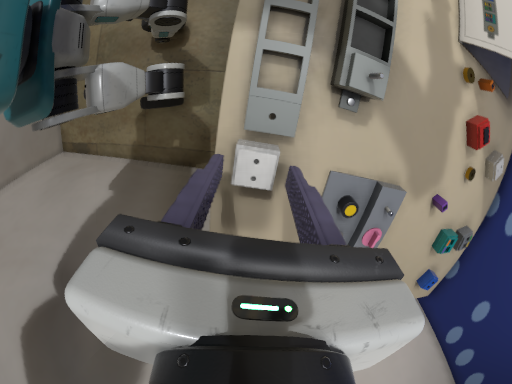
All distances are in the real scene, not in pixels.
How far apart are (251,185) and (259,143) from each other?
0.047m

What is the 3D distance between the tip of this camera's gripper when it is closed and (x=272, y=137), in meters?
0.046

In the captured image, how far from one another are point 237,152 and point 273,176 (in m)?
0.046

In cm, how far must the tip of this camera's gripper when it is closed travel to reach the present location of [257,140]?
3.9

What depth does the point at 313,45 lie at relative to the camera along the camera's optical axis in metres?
0.172

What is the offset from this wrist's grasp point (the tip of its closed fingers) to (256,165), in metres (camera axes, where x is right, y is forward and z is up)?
(0.001, -0.002, 0.005)

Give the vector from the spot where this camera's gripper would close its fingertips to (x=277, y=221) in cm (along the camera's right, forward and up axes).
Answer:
(3.0, 6.8, -6.2)

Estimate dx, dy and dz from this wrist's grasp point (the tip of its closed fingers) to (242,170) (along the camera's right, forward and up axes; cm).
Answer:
(-1.3, 0.0, 0.0)

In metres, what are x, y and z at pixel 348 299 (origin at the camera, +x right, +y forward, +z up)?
(0.031, 0.056, -0.035)

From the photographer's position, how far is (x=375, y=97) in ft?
0.551

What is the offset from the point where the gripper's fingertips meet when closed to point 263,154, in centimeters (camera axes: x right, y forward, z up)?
(0.8, -0.8, 1.5)

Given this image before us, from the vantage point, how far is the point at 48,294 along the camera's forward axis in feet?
0.908

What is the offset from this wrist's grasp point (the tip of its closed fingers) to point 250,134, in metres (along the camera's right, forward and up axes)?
(-0.005, 0.013, 0.042)

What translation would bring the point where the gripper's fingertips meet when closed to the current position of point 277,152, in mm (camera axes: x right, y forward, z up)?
(22, -4, 18)

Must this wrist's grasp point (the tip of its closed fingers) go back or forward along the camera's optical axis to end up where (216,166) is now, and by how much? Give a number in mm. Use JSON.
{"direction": "back", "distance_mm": 38}

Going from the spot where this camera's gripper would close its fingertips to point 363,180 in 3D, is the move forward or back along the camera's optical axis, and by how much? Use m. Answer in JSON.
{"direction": "forward", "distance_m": 0.033}

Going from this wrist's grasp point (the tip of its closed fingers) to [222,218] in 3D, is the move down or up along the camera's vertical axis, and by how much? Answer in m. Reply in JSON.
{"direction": "down", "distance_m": 0.058}

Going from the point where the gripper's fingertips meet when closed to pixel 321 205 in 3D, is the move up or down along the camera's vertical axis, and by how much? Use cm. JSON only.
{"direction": "down", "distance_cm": 3.1}

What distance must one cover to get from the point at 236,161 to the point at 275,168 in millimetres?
41

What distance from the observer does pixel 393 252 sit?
31.2 centimetres
